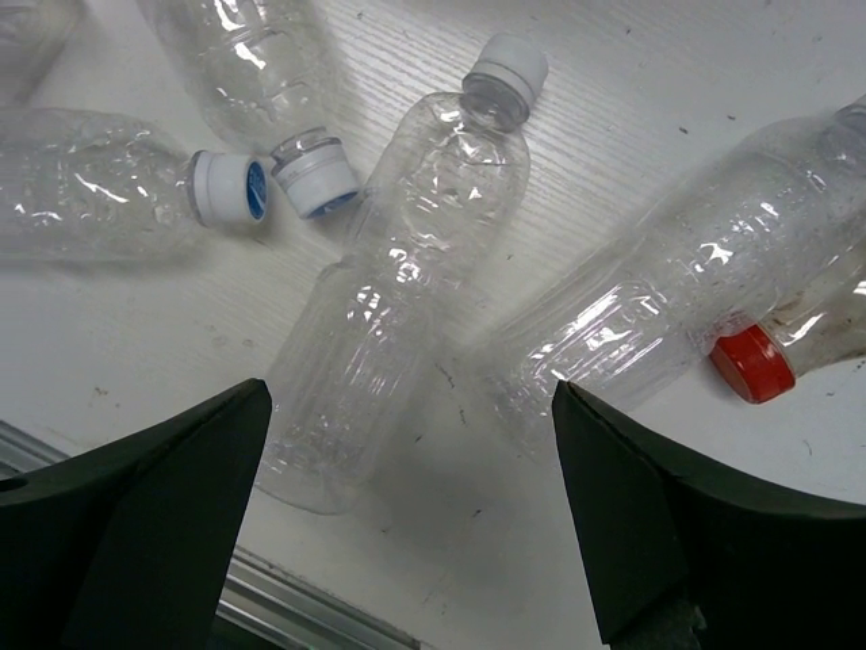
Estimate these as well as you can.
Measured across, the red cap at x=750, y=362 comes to 2.8 cm.
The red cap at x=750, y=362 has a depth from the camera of 22.5 cm.
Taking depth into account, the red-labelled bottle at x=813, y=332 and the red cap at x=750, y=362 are 2.9 cm apart.
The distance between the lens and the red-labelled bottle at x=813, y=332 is 22.2 cm.
